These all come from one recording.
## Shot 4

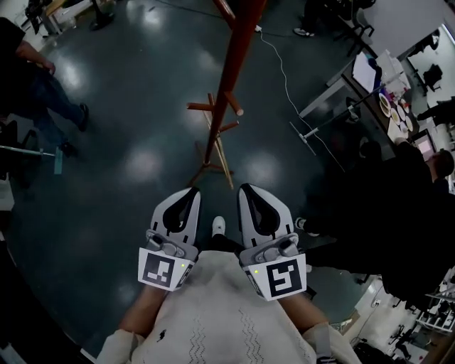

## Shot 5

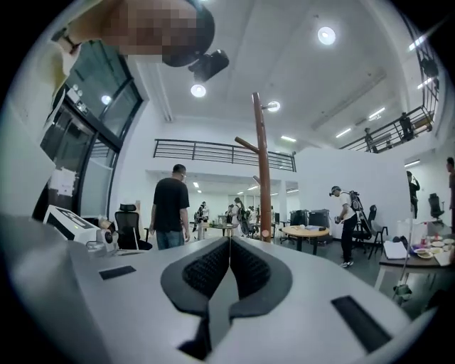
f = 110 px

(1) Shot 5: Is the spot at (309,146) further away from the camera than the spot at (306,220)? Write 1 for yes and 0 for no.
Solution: 1
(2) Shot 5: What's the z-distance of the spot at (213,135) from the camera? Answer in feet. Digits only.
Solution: 15.1
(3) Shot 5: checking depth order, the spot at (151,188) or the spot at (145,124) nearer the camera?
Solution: spot at (145,124)
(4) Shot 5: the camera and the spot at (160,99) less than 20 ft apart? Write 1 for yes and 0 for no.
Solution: 1
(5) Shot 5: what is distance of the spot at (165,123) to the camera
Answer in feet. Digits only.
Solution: 13.7
